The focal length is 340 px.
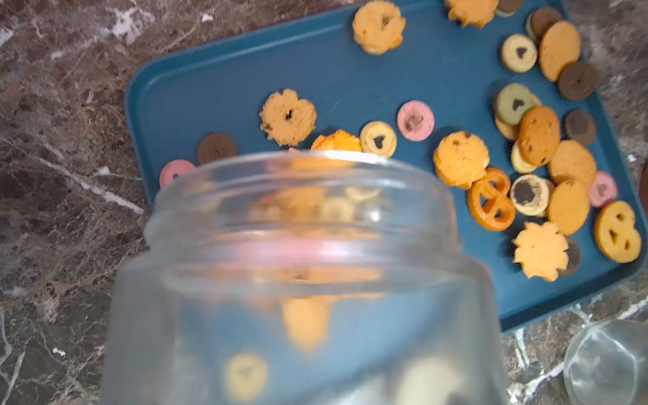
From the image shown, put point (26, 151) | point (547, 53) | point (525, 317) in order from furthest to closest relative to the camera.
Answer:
1. point (547, 53)
2. point (525, 317)
3. point (26, 151)

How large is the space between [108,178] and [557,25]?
38.6 cm

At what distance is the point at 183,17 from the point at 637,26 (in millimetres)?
419

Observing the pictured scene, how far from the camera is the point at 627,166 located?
0.312 m

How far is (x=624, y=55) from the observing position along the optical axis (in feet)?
1.136

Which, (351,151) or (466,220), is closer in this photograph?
(351,151)

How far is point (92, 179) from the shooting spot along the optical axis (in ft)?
0.809

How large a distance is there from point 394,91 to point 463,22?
0.268 feet

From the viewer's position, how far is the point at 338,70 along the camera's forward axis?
0.291 meters

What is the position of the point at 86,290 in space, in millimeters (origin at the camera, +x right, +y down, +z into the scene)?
(-174, 60, 233)

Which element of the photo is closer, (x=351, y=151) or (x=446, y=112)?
(x=351, y=151)

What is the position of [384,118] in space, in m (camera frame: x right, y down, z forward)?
(0.049, -0.065, 0.291)

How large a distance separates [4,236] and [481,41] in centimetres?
41.0

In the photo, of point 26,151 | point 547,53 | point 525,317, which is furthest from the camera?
point 547,53

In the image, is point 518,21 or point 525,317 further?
point 518,21

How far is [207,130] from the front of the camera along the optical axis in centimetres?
26.5

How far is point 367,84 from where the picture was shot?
0.293 meters

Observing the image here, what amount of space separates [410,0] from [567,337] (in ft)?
0.984

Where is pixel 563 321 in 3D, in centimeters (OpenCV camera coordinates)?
(20.0, 9.5, 29.4)

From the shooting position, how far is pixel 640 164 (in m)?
0.331

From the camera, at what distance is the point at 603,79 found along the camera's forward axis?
338 millimetres

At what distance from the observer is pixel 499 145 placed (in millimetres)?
304

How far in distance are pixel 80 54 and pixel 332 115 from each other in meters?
0.202
